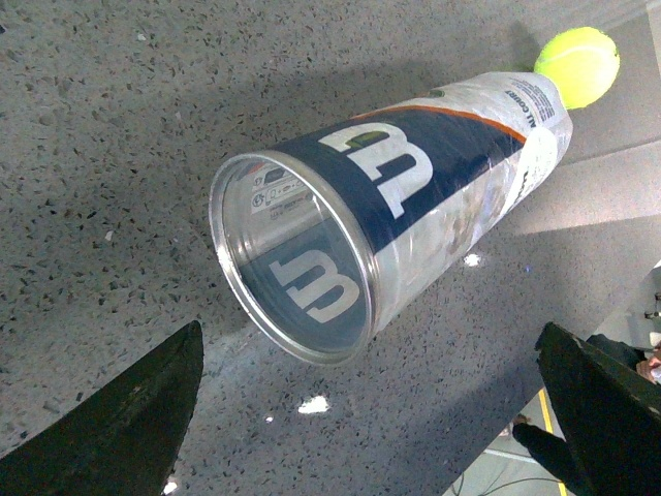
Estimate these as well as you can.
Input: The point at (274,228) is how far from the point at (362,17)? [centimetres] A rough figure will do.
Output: about 15 centimetres
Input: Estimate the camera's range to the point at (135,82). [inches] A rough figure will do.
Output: about 6 inches
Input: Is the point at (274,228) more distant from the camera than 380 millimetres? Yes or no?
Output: no
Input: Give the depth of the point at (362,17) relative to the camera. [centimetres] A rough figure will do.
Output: about 24 centimetres
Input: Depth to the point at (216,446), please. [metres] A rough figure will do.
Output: about 0.15 metres
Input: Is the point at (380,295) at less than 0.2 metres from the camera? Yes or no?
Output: yes
